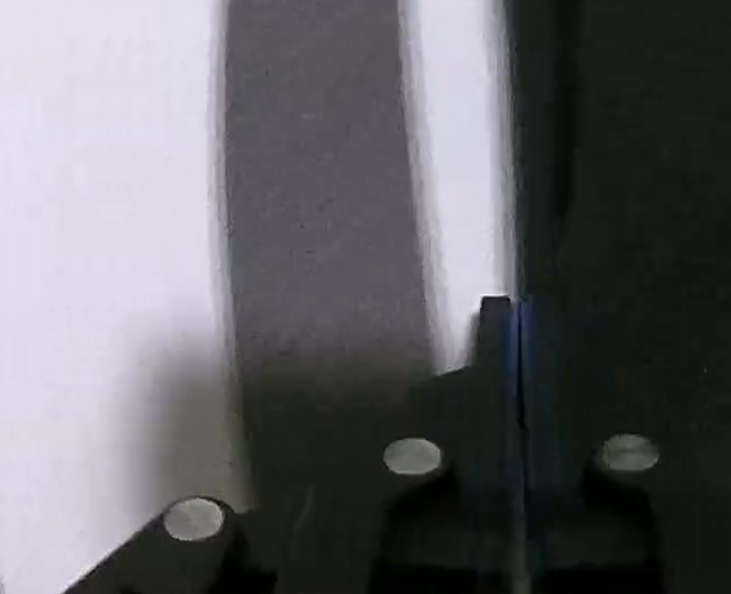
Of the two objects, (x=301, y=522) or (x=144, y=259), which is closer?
(x=301, y=522)

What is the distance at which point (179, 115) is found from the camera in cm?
14.6

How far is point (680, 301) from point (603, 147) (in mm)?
37

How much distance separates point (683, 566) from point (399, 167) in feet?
0.33

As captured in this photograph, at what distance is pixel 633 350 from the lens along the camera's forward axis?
0.459 ft

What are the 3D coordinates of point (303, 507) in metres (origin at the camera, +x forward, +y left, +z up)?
(0.085, 0.008, -0.026)

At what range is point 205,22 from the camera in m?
0.15

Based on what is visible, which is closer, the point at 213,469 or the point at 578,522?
the point at 578,522

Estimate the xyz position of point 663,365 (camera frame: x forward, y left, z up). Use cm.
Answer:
(13.9, -6.1, -1.6)

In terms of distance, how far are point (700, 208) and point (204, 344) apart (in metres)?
0.11

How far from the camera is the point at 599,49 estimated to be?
0.478 feet

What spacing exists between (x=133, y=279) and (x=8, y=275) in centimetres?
3.0

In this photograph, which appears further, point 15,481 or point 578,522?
point 15,481

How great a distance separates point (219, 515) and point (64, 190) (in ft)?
0.29

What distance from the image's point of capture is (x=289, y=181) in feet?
0.47

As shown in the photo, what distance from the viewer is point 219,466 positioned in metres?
0.14

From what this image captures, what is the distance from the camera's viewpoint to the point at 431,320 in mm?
143

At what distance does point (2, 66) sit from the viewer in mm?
146

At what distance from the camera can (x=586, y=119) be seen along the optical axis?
0.14 metres

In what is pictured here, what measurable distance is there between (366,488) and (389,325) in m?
0.06

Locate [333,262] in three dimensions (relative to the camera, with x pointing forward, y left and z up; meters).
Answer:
(0.143, 0.006, 0.007)
